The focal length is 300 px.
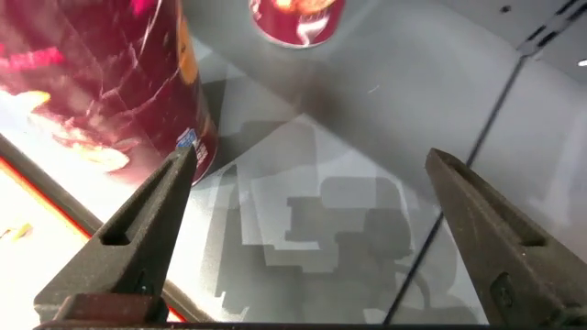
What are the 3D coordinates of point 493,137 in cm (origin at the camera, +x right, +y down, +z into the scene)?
(14.8, -2.1, 21.9)

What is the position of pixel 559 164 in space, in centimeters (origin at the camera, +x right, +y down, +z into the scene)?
(19.3, 0.0, 21.5)

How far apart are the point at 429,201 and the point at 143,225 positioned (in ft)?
0.568

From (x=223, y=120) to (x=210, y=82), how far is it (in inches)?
1.28

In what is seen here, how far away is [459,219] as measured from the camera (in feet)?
0.323

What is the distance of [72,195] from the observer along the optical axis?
0.166m

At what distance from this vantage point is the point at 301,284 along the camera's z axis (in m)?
0.168

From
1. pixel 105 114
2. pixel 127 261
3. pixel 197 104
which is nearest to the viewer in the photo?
pixel 127 261

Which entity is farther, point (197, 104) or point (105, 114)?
point (197, 104)

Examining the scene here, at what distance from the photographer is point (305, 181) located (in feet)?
0.625

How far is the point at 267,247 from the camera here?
0.172m

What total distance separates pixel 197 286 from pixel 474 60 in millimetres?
262

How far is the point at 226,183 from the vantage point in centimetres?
18.4

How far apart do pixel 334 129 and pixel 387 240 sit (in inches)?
3.16

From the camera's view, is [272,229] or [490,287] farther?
[272,229]

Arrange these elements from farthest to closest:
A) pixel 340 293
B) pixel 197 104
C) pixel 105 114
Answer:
pixel 340 293 → pixel 197 104 → pixel 105 114

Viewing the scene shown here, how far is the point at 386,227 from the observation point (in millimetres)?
185

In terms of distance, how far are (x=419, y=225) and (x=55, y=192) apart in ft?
0.704

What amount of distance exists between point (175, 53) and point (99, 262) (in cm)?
6.5

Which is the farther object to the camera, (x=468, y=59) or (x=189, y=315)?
(x=468, y=59)

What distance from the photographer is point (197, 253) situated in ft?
0.548

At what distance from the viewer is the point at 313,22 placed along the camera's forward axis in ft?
0.695

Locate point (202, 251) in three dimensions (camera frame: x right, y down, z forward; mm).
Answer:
(-51, 49, 167)
